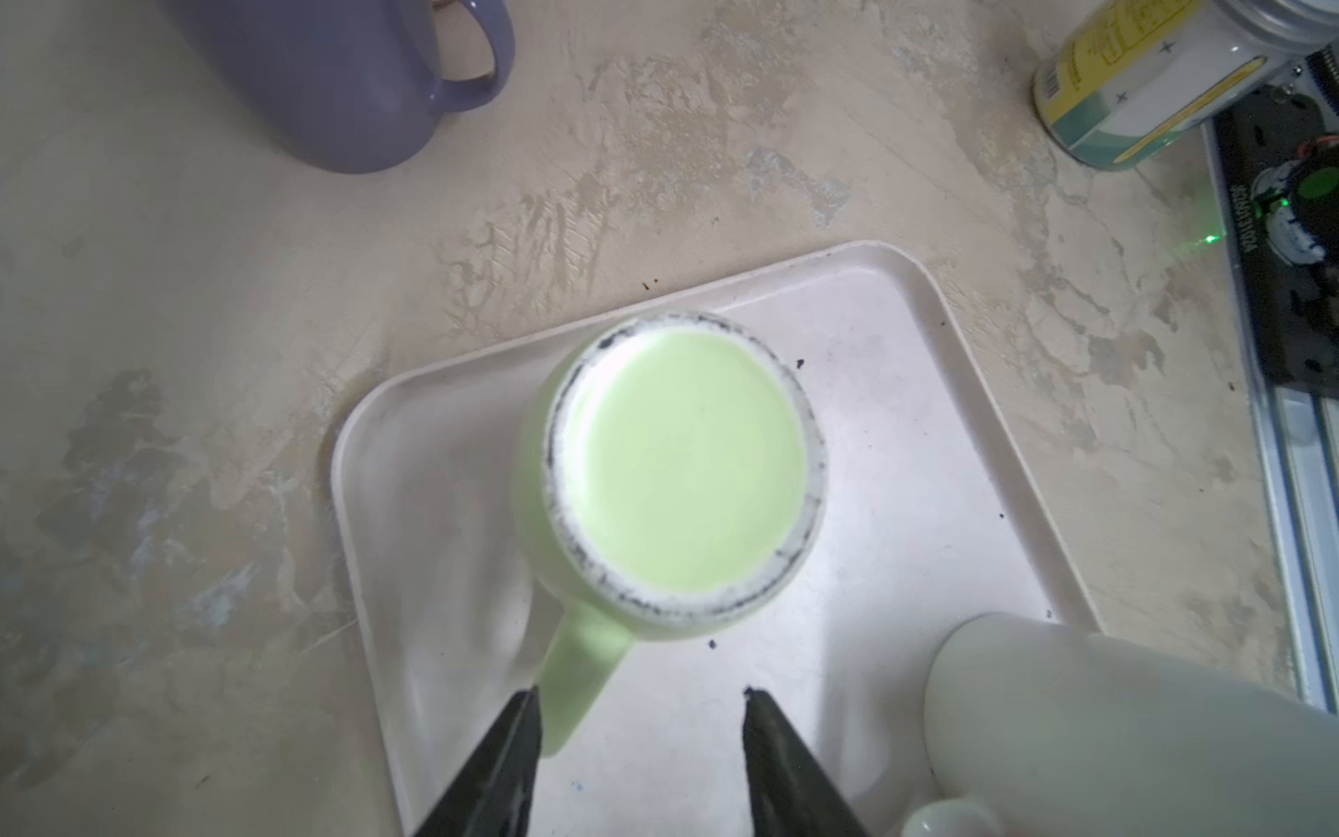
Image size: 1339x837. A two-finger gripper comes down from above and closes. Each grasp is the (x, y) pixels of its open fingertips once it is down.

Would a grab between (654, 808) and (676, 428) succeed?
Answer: No

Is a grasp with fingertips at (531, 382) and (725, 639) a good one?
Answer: Yes

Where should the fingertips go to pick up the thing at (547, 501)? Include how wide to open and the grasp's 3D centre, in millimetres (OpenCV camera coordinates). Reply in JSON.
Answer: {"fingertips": [[547, 352], [736, 645]], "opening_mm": 82, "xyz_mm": [-1, 21, 116]}

